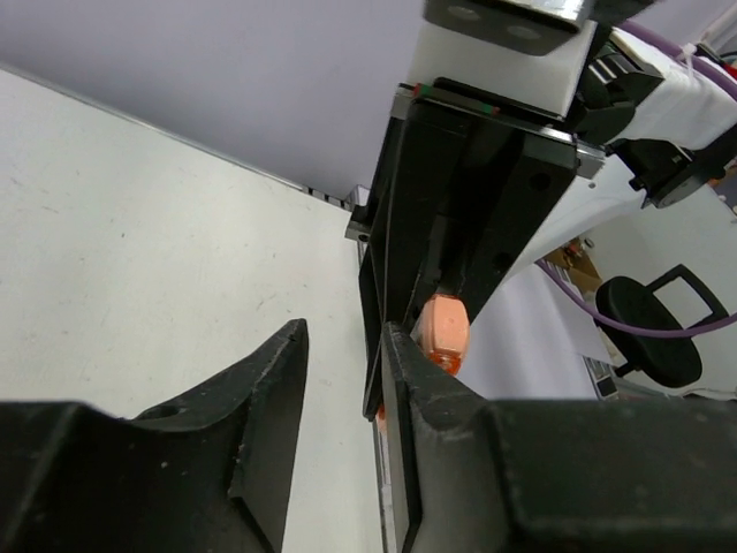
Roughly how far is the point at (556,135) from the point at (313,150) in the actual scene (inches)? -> 23.0
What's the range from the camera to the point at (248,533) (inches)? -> 3.2
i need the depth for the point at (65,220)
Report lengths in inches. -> 17.7
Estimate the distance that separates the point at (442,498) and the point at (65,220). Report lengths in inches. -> 20.0
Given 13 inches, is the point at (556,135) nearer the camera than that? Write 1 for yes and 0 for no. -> 1
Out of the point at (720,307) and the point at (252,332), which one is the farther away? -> point at (720,307)
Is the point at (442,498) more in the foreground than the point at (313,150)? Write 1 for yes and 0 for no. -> 1
